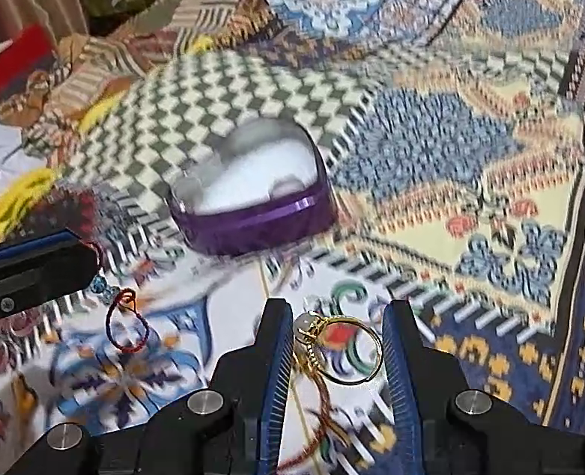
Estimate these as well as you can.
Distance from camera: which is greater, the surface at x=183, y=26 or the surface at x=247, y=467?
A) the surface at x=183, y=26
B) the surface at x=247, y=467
A)
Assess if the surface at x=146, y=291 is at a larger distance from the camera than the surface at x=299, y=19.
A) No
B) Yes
A)
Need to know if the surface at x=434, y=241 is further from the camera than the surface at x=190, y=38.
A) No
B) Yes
A)
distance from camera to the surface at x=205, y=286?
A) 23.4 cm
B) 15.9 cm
A)
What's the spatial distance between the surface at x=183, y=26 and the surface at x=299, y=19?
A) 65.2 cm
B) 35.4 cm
A)
